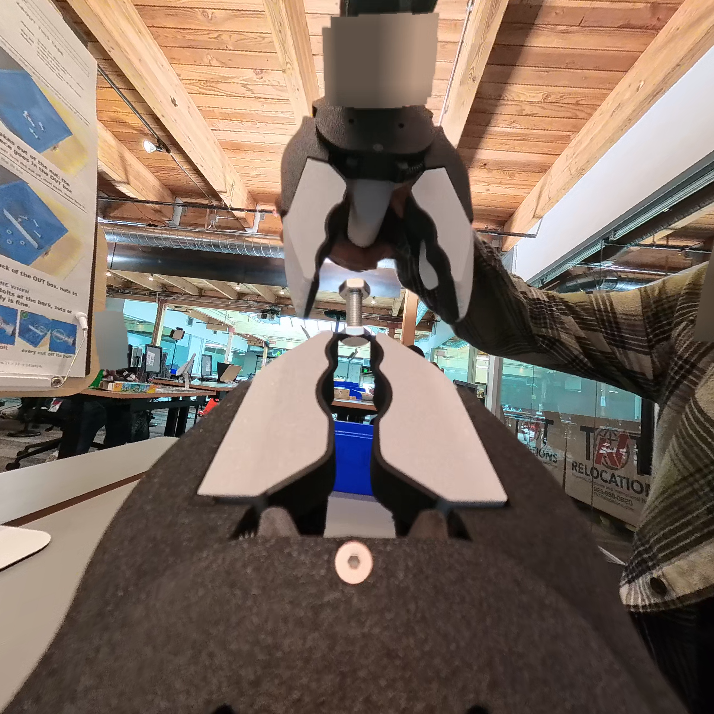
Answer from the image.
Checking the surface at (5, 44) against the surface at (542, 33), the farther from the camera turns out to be the surface at (542, 33).
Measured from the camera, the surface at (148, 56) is 2.22m away.
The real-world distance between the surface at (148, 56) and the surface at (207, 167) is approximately 0.96m.
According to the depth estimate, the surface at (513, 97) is 2.38m from the camera.
